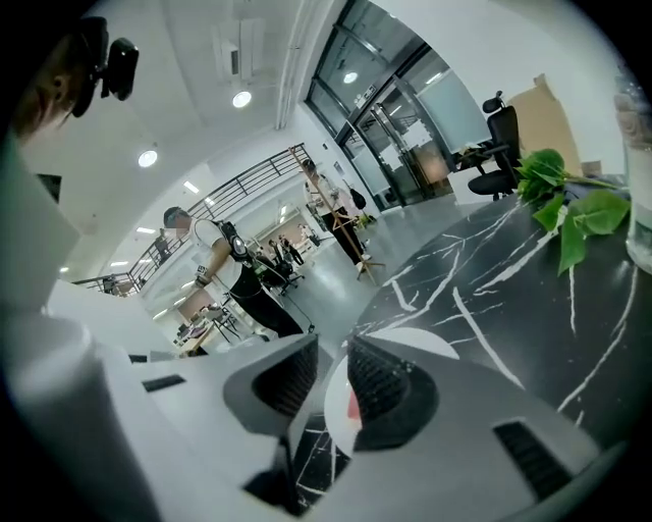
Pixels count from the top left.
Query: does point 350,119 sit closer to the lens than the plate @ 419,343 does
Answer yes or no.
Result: no
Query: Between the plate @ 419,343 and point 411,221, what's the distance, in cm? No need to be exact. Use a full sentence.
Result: The distance of the plate @ 419,343 from point 411,221 is about 308 centimetres.
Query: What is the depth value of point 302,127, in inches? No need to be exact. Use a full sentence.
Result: Seen from the camera, point 302,127 lies at a depth of 169 inches.
